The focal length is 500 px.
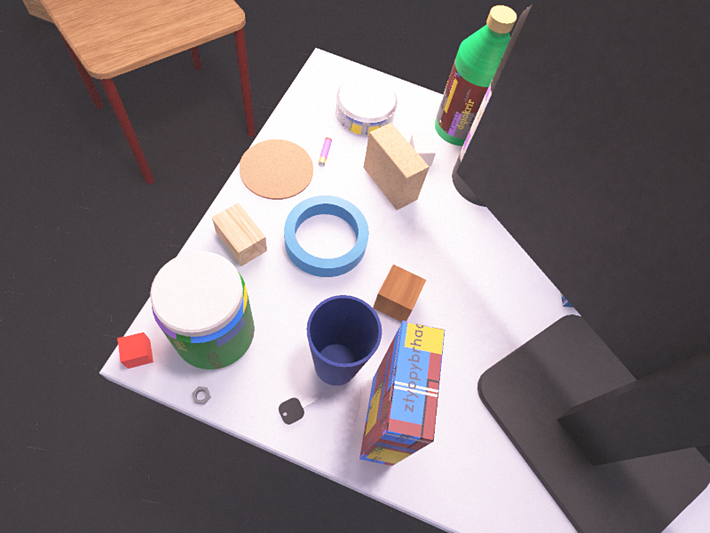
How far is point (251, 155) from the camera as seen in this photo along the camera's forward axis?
25.88 inches

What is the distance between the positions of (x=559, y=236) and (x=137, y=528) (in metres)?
1.208

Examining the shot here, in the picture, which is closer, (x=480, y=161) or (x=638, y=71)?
(x=638, y=71)

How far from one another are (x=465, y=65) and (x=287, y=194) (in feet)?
0.881

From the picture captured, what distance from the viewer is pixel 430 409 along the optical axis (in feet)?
1.175

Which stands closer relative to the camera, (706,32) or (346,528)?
(706,32)

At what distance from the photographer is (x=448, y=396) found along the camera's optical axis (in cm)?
54.2

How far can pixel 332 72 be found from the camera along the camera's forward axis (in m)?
0.747

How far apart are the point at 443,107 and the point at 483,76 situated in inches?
3.39

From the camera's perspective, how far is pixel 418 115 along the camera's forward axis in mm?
725

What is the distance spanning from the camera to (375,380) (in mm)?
502

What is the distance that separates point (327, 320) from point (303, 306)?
0.085m

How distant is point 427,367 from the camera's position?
14.66 inches

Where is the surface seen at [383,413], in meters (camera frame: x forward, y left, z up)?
(0.384, -0.022, -0.113)

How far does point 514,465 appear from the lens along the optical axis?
516 millimetres

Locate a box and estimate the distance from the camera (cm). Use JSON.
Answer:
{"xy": [404, 395], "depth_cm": 36.1}

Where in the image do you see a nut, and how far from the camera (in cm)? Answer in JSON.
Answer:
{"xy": [197, 392], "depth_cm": 51.2}

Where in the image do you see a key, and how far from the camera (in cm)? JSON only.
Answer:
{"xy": [296, 408], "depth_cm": 51.7}

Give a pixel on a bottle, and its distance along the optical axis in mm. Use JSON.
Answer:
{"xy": [473, 75], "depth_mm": 602}

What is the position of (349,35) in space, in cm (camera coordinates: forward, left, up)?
(204.1, 2.4, 94.6)

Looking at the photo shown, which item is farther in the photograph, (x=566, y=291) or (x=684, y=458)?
(x=684, y=458)
